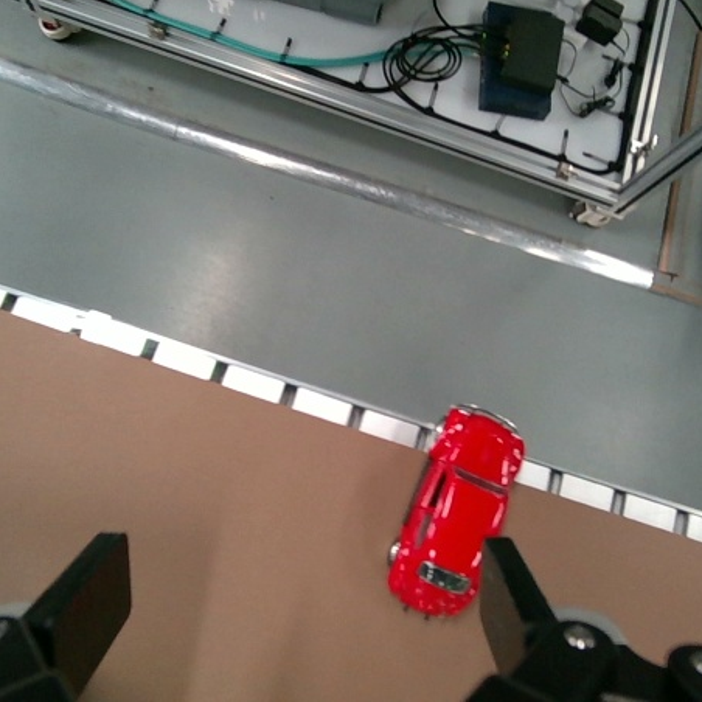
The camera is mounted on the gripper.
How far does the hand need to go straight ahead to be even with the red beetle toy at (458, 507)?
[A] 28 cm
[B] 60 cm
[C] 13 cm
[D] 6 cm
C
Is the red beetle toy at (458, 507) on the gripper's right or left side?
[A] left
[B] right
B
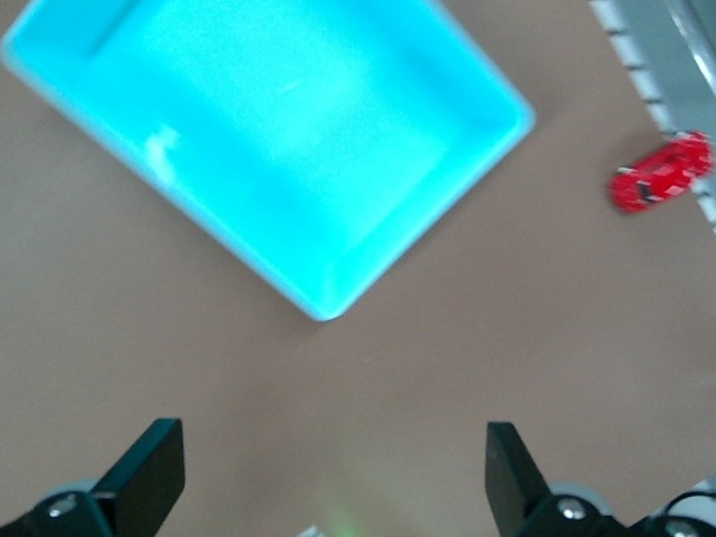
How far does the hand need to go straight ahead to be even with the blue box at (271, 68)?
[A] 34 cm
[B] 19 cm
A
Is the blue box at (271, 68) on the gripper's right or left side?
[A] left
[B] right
A
